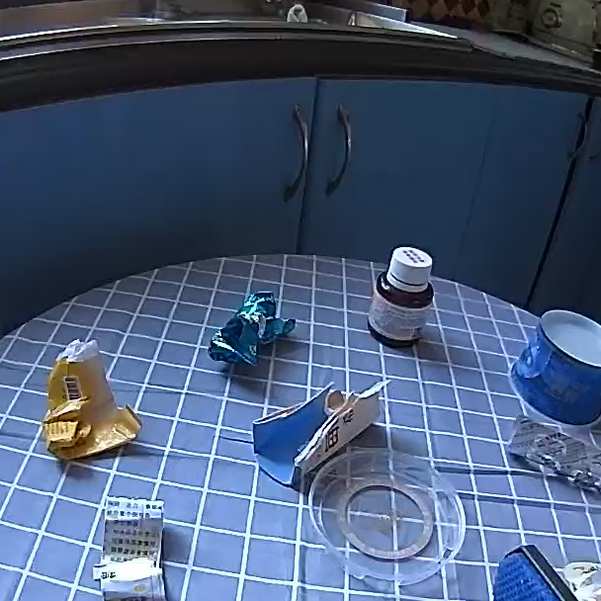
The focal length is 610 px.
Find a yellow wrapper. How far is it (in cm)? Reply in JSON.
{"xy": [82, 414], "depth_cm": 36.0}
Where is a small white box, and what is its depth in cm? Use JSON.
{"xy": [132, 559], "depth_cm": 28.9}
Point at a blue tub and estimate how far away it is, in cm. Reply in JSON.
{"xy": [565, 366], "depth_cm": 38.7}
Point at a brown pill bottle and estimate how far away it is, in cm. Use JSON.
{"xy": [401, 300], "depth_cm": 43.2}
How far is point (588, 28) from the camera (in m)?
1.209
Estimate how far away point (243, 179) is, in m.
0.618
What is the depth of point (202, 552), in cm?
30.9
